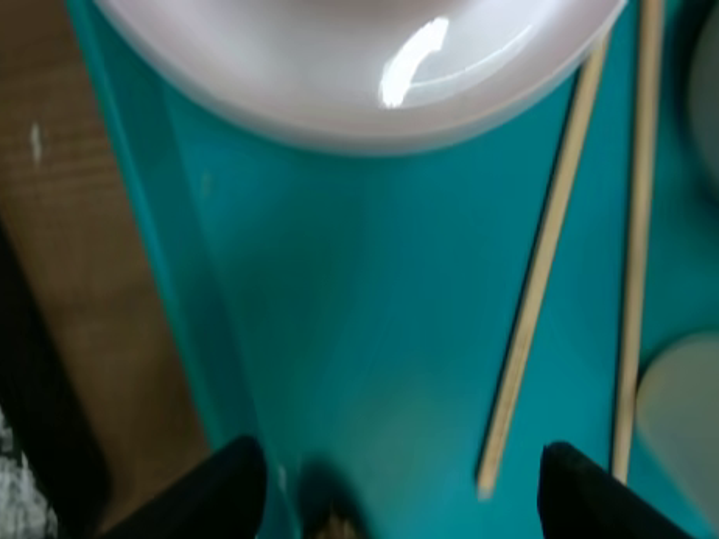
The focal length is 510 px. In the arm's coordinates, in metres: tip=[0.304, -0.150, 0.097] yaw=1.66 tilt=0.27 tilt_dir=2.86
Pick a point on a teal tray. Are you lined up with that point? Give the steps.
Teal tray: pixel (338, 264)
Where the gripper would land: (375, 315)
Error right in the picture ≈ -0.014 m
Error up in the picture ≈ 0.020 m
Picture right, in the arm's axes = (cos(yaw), sin(yaw)) = (cos(1.66), sin(1.66)) = (-0.089, 0.996)
Picture up, in the arm's axes = (-sin(yaw), cos(yaw)) = (-0.996, -0.089)
Move = error right × picture right + error up × picture up = -0.014 × (-0.089, 0.996) + 0.020 × (-0.996, -0.089) = (-0.019, -0.016) m
Goal = tip + move = (0.304, -0.150) + (-0.019, -0.016) = (0.285, -0.166) m
Distance to move = √((-0.019)² + (-0.016)²) = 0.025 m
Lined up (within 0.02 m)? 0.025 ≥ 0.02, so no
